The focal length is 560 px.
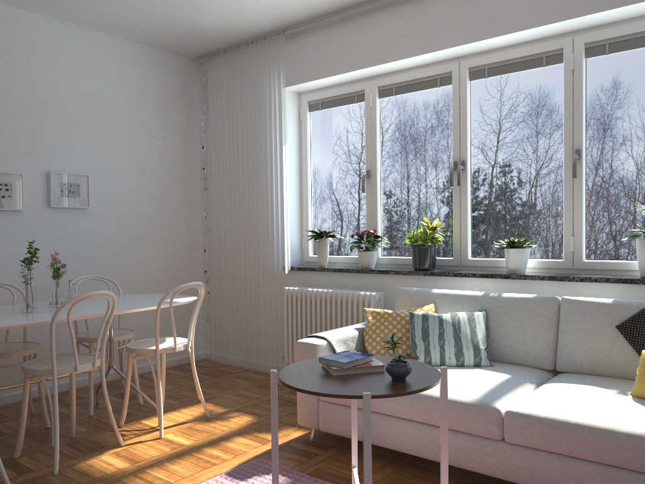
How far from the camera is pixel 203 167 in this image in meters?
5.42

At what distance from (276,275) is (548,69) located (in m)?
2.57

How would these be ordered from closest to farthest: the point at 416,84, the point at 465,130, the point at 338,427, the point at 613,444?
the point at 613,444 < the point at 338,427 < the point at 465,130 < the point at 416,84

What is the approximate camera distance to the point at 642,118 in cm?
329

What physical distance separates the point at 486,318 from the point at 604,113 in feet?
4.83

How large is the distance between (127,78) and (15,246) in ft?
5.63

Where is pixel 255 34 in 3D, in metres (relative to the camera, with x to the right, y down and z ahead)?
(-0.57, -1.85, 4.76)

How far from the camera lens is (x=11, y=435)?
3424 millimetres

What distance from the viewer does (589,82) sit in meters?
3.46

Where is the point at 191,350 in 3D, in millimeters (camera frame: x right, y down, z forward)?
(-858, 649, 3665)

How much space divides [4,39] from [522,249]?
3.92 metres

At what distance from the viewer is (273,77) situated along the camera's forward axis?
4.68 meters

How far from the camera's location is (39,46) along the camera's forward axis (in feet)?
13.9

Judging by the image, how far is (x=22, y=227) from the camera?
4.16 metres

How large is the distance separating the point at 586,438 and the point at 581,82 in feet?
7.35

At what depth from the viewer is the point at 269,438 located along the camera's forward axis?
130 inches

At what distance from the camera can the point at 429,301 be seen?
353 cm

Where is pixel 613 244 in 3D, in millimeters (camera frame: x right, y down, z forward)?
(1775, -46, 3410)

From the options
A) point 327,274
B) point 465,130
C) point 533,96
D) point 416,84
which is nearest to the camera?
point 533,96

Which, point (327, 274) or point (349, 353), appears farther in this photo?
point (327, 274)

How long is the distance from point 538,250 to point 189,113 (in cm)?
342

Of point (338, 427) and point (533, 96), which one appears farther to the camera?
point (533, 96)
